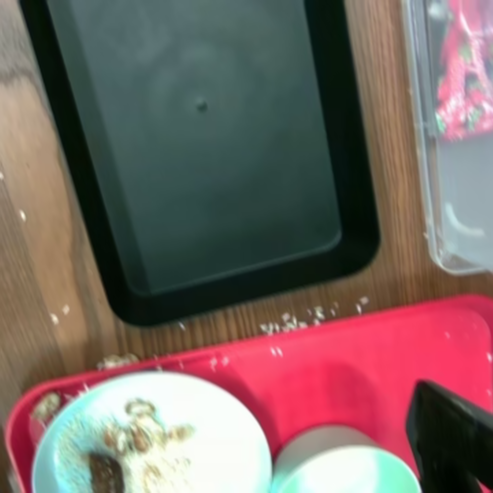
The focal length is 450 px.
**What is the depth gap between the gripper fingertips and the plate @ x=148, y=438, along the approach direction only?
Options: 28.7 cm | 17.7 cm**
17.7 cm

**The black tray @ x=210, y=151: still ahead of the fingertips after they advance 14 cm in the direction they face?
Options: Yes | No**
Yes

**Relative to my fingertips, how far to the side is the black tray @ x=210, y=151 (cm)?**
right: 1.1 cm

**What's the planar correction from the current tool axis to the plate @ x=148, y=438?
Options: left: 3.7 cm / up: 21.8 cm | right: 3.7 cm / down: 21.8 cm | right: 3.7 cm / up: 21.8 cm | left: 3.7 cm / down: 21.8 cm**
left: 3.7 cm / down: 21.8 cm

